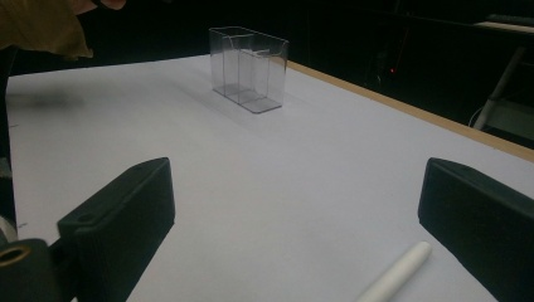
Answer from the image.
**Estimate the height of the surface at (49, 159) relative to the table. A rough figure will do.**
0 cm

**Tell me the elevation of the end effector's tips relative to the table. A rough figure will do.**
11 cm

